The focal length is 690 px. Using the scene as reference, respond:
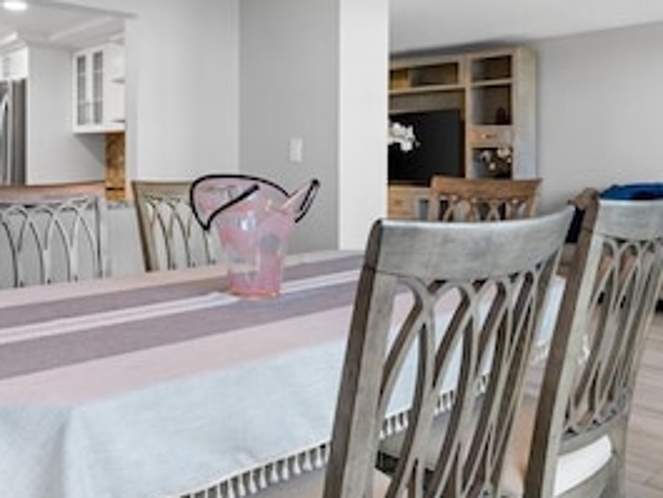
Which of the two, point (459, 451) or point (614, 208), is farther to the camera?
point (614, 208)

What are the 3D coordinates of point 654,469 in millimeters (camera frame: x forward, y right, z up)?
(2690, 1130, -749)

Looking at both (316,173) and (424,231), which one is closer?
(424,231)

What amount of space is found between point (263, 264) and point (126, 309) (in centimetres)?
36

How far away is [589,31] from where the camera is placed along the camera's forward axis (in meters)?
6.15

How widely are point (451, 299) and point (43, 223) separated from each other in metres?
1.26

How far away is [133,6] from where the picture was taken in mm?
3246

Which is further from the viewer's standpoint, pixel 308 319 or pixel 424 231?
pixel 308 319

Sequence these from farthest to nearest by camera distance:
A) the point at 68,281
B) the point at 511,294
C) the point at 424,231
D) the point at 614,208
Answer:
the point at 68,281, the point at 614,208, the point at 511,294, the point at 424,231

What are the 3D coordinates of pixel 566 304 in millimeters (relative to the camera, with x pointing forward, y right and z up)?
(1299, 415, -87)

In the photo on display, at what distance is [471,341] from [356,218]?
2.38 meters

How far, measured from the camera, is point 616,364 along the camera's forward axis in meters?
1.61

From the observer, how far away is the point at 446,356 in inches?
37.6

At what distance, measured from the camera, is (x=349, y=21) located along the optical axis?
126 inches

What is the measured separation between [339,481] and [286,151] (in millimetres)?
2693

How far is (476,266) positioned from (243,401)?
1.77 ft

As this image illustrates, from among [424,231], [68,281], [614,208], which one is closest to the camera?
[424,231]

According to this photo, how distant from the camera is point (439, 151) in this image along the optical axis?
23.0 ft

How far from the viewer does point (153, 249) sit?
2.42 m

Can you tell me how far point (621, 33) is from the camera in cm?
602

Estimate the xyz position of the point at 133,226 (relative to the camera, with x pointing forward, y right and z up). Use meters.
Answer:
(3.33, -0.97, 0.12)

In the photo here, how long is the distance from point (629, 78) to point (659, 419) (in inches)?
149

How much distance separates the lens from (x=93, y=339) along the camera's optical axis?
1401mm
